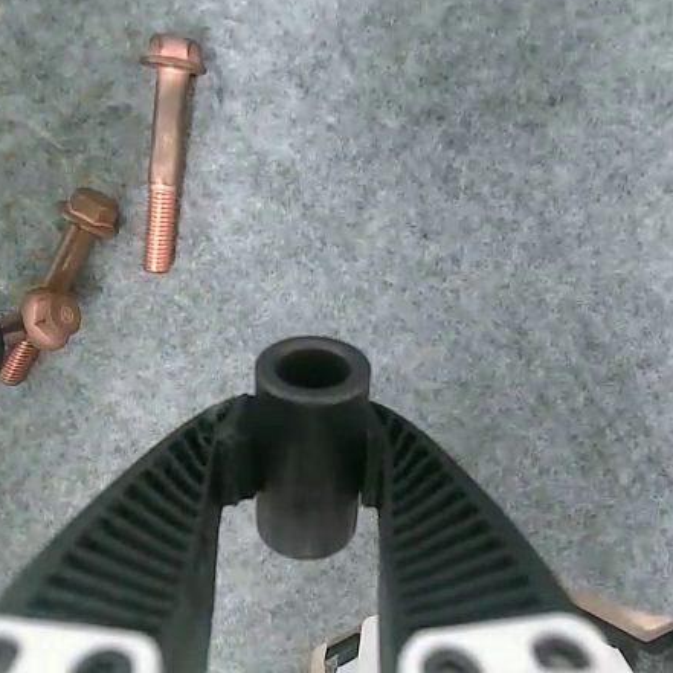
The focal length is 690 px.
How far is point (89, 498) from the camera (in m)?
0.250
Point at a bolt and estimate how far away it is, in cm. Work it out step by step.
Location: (174, 58)
Edges: (172, 35), (175, 258)
Size in pixels = sqrt((175 - 172)^2 + (258 - 35)^2) = 223 px
Real size: about 7.1 cm
Distance from the camera = focal length * real size / size in pixels = 690 * 7.1 / 223 = 22.0 cm
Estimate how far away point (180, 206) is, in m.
0.234
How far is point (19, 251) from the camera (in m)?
0.242
